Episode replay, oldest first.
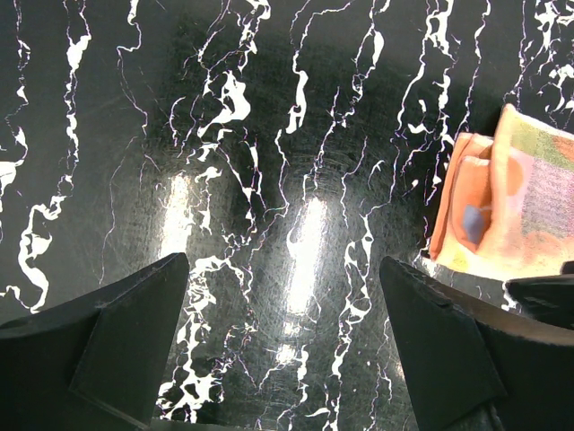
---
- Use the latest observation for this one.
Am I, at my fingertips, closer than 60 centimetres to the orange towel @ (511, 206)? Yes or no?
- Yes
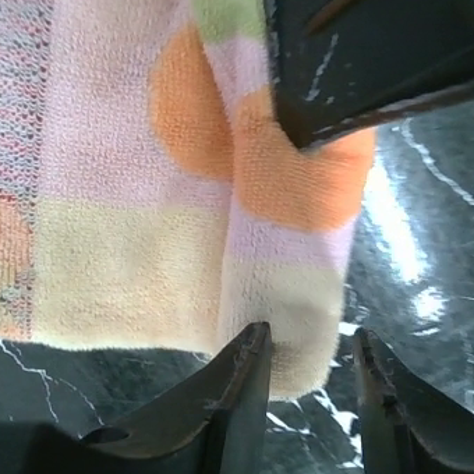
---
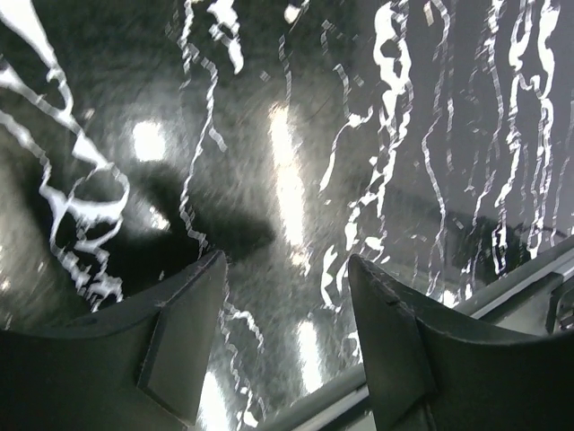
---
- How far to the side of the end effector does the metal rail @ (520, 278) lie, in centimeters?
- Right: 22.0 centimetres
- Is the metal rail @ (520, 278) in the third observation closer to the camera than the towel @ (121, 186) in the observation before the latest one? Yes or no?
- No
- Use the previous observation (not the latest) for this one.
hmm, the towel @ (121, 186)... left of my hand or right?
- Left
